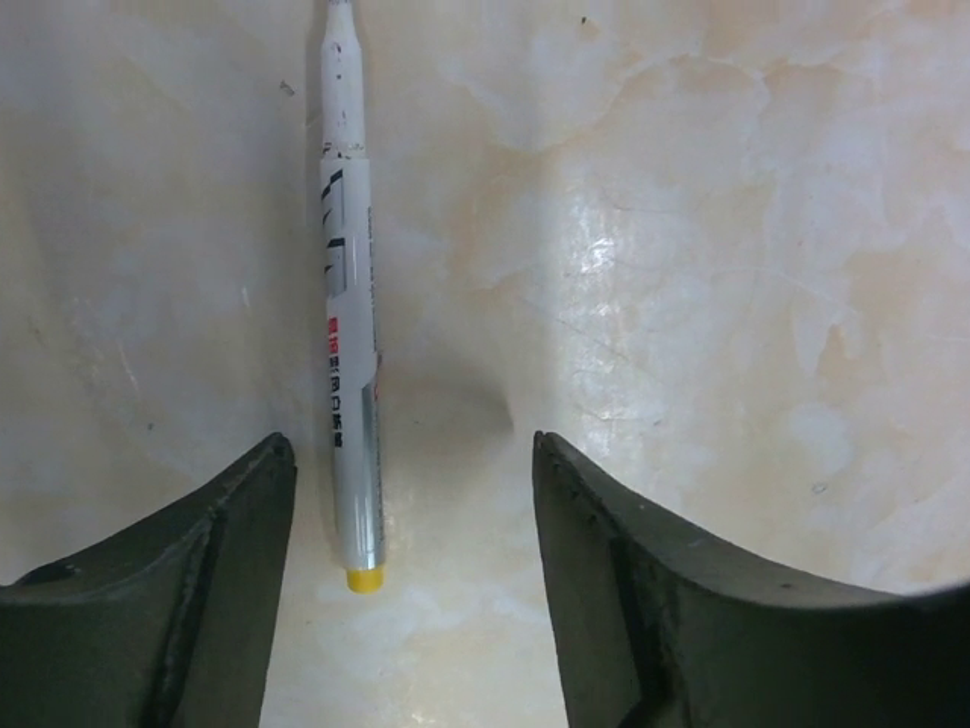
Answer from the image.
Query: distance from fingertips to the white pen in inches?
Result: 2.5 in
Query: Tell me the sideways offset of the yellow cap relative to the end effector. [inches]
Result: left by 0.5 in
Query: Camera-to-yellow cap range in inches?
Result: 6.3 in
